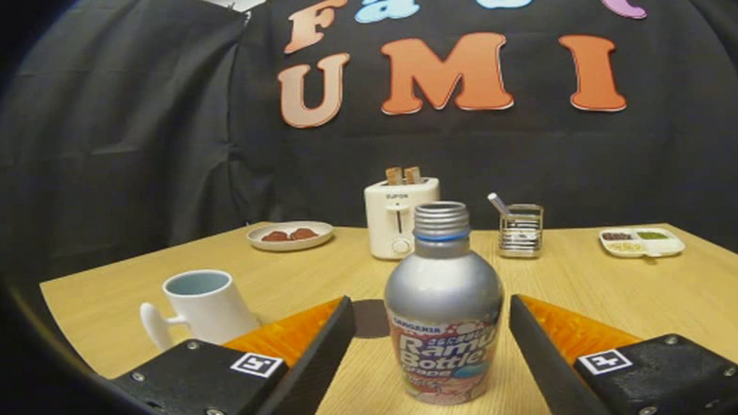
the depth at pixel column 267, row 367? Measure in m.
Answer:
~0.081 m.
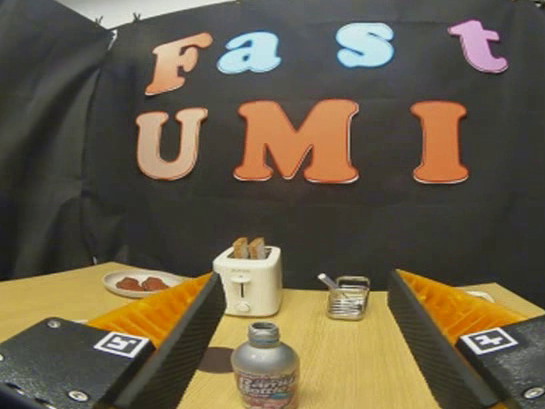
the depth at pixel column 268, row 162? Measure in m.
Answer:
~0.919 m.
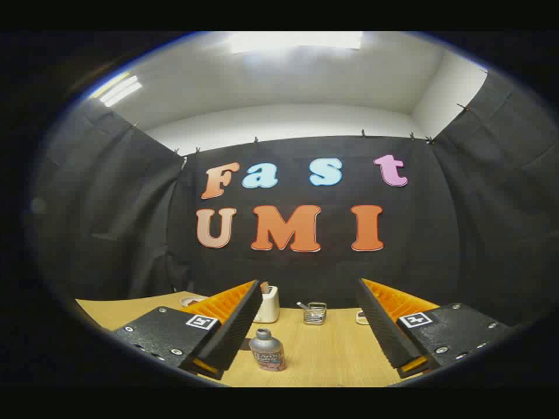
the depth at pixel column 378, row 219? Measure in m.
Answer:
~0.822 m.
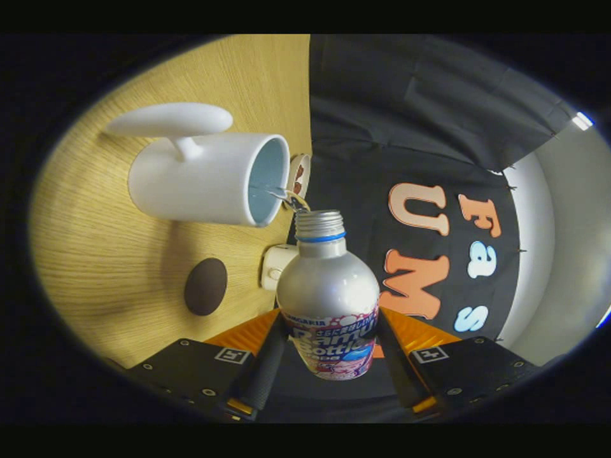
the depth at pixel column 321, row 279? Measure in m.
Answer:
~0.103 m.
